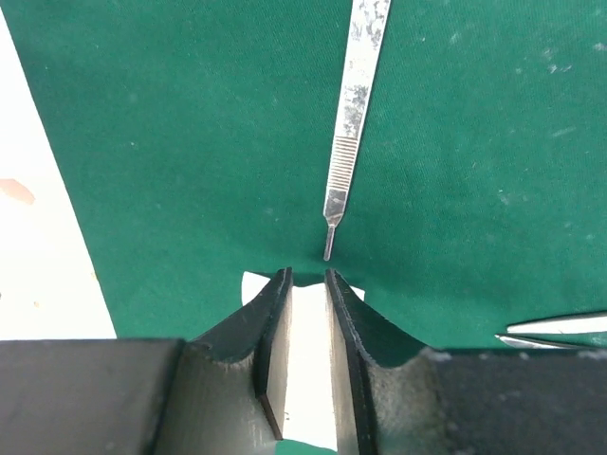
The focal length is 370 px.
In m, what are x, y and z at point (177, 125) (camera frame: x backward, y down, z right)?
(-0.146, -0.042, -0.052)

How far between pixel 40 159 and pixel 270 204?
10.9 centimetres

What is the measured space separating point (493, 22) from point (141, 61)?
0.392 feet

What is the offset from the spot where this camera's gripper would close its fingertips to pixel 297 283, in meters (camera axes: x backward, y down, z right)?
(-0.025, 0.006, -0.005)

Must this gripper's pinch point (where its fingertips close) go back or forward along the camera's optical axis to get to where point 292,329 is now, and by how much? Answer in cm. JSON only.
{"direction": "forward", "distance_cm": 3.7}

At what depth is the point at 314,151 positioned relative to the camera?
5.55 inches

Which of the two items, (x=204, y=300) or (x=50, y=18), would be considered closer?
(x=50, y=18)

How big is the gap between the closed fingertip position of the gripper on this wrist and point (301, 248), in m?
0.02

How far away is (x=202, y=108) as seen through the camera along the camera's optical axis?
14.1cm

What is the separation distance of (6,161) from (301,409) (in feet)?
0.65

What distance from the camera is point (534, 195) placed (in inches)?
5.30

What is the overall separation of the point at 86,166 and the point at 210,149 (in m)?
0.06

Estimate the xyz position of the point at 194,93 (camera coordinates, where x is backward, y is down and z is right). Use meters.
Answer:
(-0.138, -0.052, -0.043)

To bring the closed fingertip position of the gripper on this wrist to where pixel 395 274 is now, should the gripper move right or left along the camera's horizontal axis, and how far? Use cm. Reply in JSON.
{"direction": "right", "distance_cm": 3.8}

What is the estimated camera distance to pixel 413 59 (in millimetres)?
120

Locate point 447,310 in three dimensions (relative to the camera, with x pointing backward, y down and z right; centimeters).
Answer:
(-16.7, 3.5, 6.1)

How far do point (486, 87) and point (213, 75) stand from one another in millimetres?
93

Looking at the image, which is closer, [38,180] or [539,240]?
[539,240]

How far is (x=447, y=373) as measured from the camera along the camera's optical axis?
1.43 inches

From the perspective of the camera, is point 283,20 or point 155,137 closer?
point 283,20

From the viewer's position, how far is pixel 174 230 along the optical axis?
0.17 m

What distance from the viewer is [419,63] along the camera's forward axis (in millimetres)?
120

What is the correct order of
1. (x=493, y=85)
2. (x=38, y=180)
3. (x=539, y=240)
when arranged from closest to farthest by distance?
(x=493, y=85) < (x=539, y=240) < (x=38, y=180)

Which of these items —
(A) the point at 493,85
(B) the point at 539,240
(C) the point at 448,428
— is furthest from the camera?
(B) the point at 539,240

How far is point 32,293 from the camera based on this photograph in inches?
8.54

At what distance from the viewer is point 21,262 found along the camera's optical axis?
0.671ft

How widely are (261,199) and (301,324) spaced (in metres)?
0.07
